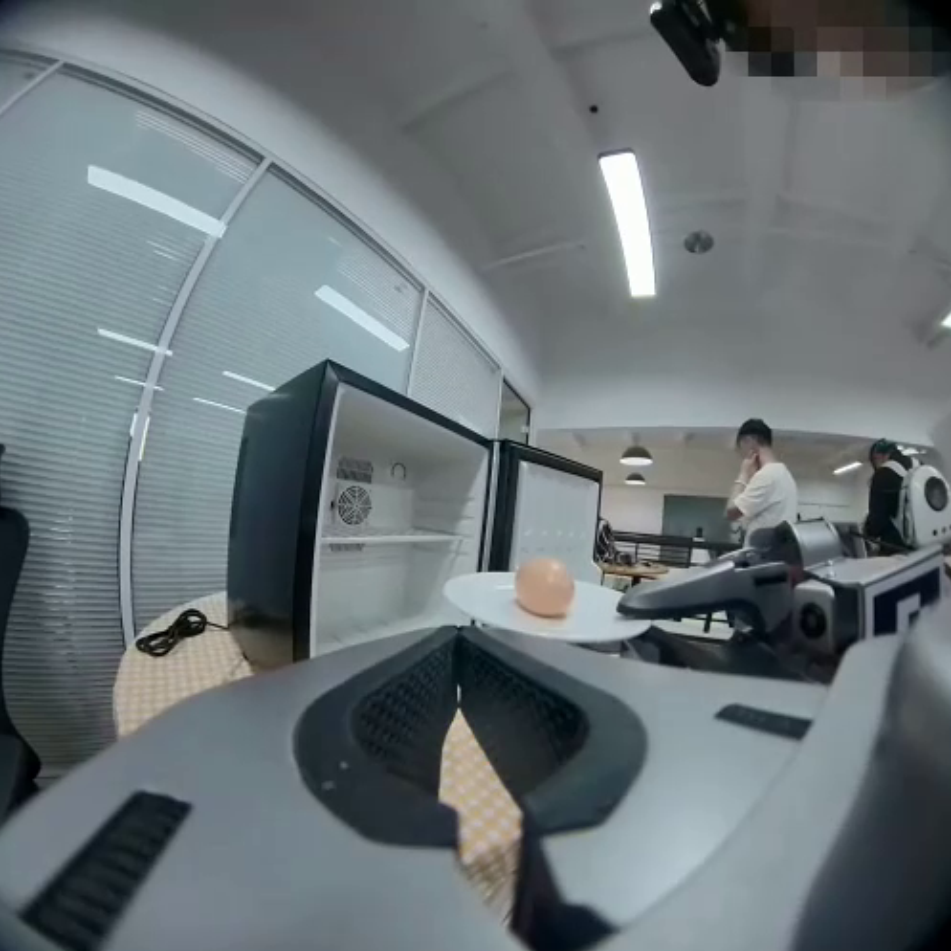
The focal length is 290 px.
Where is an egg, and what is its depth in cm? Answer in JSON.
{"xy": [544, 586], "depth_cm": 19.1}
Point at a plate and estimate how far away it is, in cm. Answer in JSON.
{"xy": [492, 599], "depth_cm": 20.5}
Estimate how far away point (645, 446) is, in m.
3.737
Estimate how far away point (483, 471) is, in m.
0.625
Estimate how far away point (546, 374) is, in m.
3.233
